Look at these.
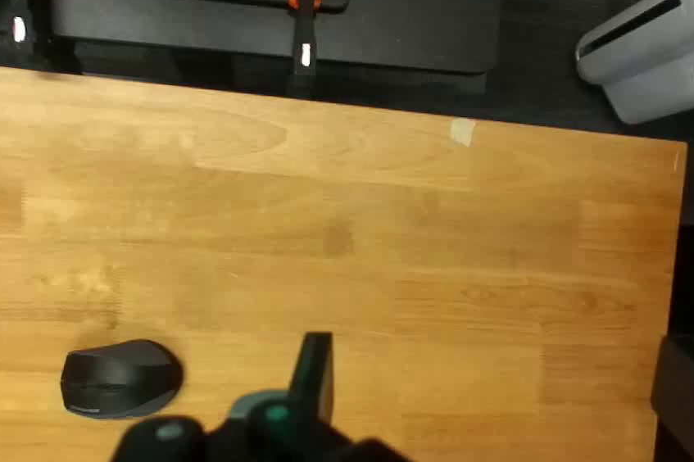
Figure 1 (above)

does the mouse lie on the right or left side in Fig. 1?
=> left
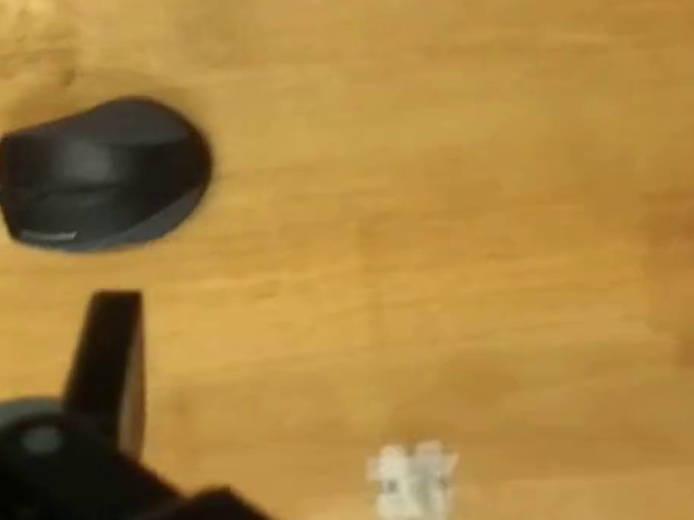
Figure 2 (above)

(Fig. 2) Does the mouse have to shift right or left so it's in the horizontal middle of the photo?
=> right
